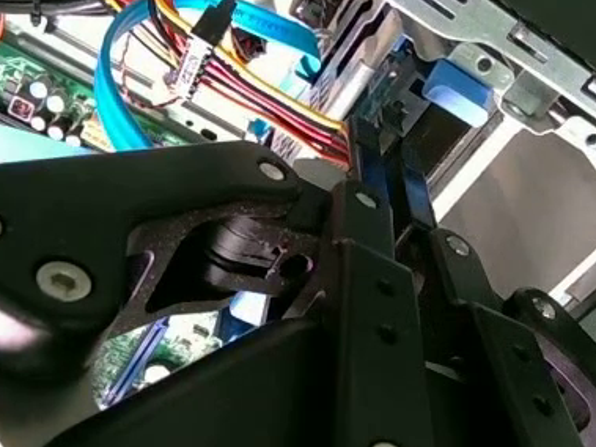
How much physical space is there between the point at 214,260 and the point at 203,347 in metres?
0.30

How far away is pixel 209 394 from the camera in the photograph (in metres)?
0.07

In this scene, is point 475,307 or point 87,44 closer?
point 475,307

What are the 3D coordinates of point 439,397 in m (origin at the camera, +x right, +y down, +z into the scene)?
(0.020, 0.025, 0.089)

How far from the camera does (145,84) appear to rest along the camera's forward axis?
0.32m

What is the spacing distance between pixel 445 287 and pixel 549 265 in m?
0.12

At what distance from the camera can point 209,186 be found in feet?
0.33

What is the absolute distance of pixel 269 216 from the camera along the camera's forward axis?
11.1 cm

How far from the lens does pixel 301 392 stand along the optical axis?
0.260 feet

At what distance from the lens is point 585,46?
0.13 m

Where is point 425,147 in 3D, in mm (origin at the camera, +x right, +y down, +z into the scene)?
(35, -21, 167)

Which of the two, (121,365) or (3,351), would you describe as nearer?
(3,351)

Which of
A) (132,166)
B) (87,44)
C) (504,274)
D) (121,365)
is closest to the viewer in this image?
(132,166)

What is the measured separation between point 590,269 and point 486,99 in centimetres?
5.8

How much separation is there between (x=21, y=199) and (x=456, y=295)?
7.2cm

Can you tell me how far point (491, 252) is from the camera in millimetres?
258

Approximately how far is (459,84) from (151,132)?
0.21 meters

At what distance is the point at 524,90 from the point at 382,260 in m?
0.08

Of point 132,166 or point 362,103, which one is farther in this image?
point 362,103

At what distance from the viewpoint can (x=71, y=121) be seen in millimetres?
318

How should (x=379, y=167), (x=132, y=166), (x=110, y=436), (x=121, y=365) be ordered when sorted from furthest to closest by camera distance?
(x=121, y=365) > (x=379, y=167) > (x=132, y=166) > (x=110, y=436)

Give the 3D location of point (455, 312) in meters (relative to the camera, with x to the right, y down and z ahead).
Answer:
(0.027, 0.015, 0.106)

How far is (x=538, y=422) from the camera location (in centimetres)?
8.1
